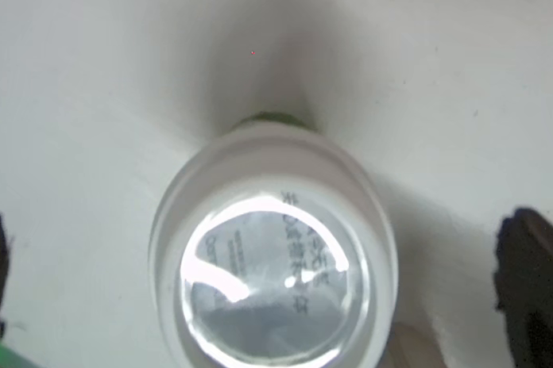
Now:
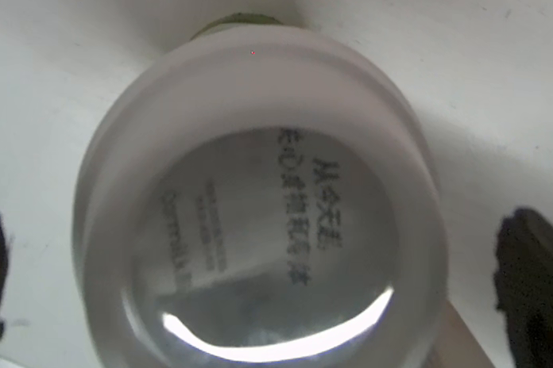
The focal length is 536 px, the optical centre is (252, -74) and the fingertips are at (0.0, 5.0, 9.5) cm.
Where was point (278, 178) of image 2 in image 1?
[283, 231]
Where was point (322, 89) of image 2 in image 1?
[315, 172]
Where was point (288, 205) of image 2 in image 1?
[291, 251]
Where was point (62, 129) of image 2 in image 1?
[134, 202]
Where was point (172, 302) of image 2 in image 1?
[216, 318]
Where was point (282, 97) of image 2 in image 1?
[288, 175]
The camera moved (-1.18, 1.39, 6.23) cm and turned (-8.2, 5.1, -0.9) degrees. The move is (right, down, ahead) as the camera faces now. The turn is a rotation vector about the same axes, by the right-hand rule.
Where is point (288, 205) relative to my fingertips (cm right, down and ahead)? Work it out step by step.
Match in image 1: (291, 251)
Lens distortion: small, but non-square pixels can throw off triangulation
Estimated depth ≈ 8.9 cm
Right of the camera ≈ 0.6 cm
Down from the camera ≈ 4.3 cm
Offset = (right, down, depth) - fingertips = (0.6, 4.3, 8.9) - (0.0, 5.0, 9.5) = (0.6, -0.7, -0.6) cm
Between the fingers? yes
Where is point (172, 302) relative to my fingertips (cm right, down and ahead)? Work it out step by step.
Match in image 1: (216, 318)
Lens distortion: small, but non-square pixels can throw off triangulation
Estimated depth ≈ 9.0 cm
Right of the camera ≈ -1.3 cm
Down from the camera ≈ 5.9 cm
Offset = (right, down, depth) - fingertips = (-1.3, 5.9, 9.0) - (0.0, 5.0, 9.5) = (-1.3, 0.9, -0.5) cm
Between the fingers? yes
